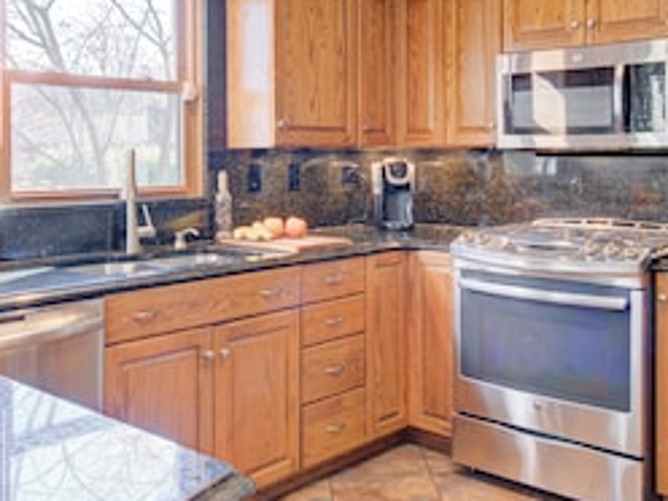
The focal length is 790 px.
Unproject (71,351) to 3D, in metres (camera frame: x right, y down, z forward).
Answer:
(-0.77, 0.29, 2.35)

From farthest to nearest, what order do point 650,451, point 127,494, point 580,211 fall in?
point 580,211
point 650,451
point 127,494

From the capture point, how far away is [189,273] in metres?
2.67

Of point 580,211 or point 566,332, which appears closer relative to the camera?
point 566,332

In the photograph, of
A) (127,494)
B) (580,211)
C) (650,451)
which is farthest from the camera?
(580,211)

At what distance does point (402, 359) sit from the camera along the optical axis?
3573 mm

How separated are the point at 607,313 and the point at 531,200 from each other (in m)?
1.04

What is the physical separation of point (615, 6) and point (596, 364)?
1437mm

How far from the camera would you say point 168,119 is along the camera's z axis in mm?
3329

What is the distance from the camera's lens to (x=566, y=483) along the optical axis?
3.00 meters

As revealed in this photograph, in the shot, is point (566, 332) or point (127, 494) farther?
point (566, 332)

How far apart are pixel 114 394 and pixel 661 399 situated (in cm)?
187

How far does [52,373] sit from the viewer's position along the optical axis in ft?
7.58

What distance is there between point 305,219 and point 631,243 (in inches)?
60.9

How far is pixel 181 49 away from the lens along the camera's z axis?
3325 mm

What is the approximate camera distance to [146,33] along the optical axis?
3.21 meters

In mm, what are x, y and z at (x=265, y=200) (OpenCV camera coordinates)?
(-319, -242, 3678)

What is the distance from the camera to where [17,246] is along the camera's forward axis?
110 inches

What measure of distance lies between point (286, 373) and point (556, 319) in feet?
3.40

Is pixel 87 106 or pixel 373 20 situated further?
pixel 373 20

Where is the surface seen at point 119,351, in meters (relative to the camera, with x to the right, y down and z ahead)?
(-0.66, 0.30, 2.49)

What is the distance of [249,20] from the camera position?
131 inches

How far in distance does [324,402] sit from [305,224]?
89 centimetres
